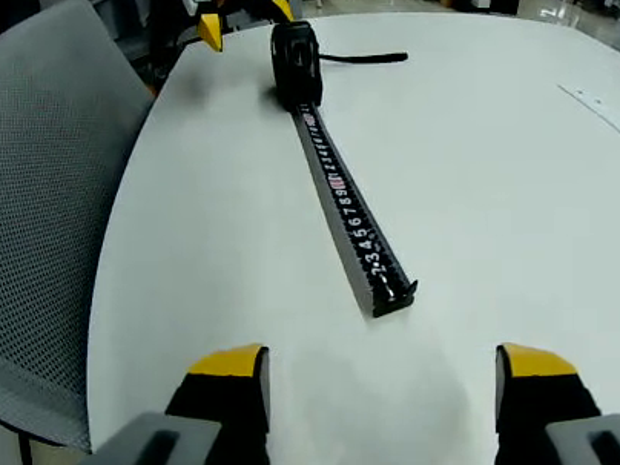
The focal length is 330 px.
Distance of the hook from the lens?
Somewhere near 6.4 in.
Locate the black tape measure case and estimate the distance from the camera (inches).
(295, 62), 11.4 in
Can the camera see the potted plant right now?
No.
